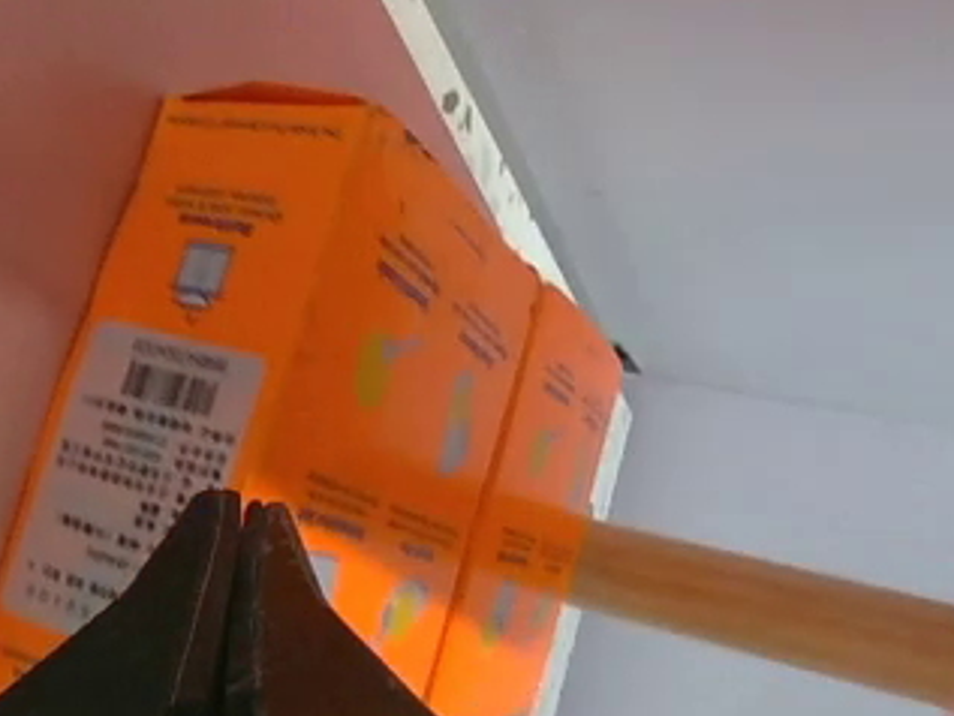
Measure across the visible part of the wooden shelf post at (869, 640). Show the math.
Actual size ≈ 2.9 cm
Endpoints: (858, 685), (882, 588)
Apparent size = √((882 − 858)² + (685 − 588)²) = 100 px
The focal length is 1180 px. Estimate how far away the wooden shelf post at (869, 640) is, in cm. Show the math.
Distance = focal length × actual size / apparent size = 1180 × 2.9 / 100 = 34.2 cm
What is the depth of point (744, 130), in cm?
48.1
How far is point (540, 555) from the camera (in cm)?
31.9
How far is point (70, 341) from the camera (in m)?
0.21
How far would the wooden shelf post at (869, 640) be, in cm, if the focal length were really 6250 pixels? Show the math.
Distance = focal length × actual size / apparent size = 6250 × 2.9 / 100 = 181.2 cm
